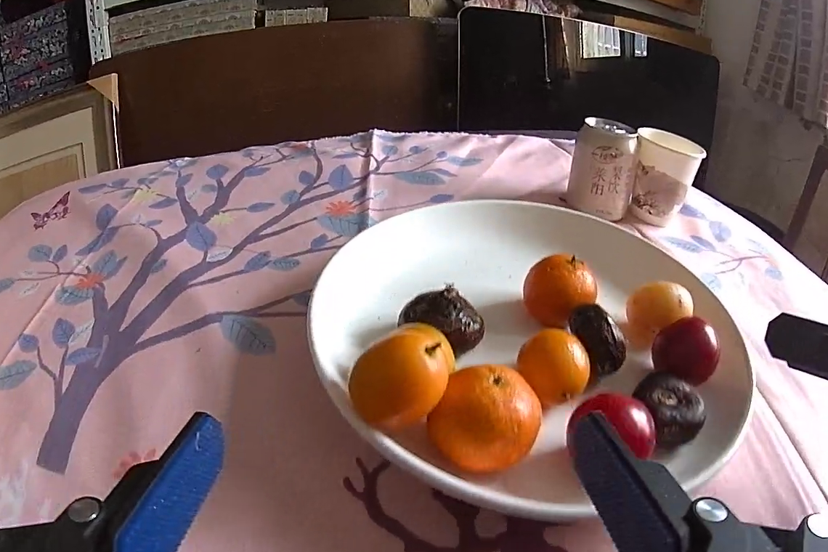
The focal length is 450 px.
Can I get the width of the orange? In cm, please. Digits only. 3.7
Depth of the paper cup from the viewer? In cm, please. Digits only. 35.9
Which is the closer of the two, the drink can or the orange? orange
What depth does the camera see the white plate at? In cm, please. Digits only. 32.7
